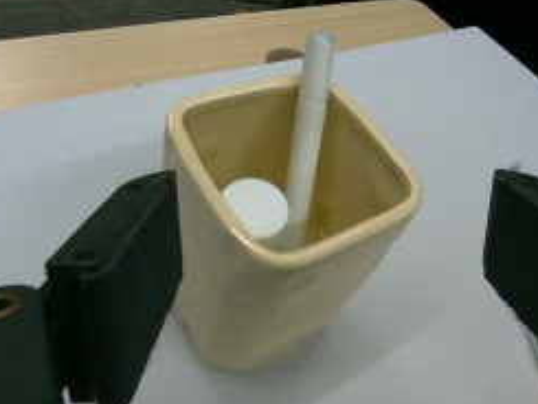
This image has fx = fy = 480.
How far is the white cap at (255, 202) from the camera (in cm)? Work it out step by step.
Real size ≈ 2.5 cm
Opposite edges: (235, 182), (282, 229)
Size in the image = sqrt((282 - 235)^2 + (229 - 182)^2) = 66 px
Distance from the camera = focal length * real size / size in the image = 480 * 2.5 / 66 = 18.2 cm
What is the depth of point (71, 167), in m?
0.286
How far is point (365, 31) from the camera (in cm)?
52.2
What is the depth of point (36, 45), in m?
0.376
